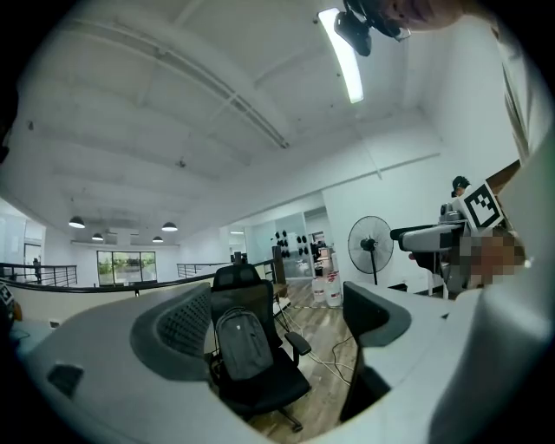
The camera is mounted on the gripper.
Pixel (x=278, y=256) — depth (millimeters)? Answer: 2815
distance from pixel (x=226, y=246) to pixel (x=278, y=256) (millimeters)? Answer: 2411
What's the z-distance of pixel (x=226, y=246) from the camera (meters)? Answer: 4.375
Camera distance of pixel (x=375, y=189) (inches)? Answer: 72.4
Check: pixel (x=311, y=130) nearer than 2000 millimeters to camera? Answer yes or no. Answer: No
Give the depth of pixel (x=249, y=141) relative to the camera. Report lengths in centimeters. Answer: 267.3
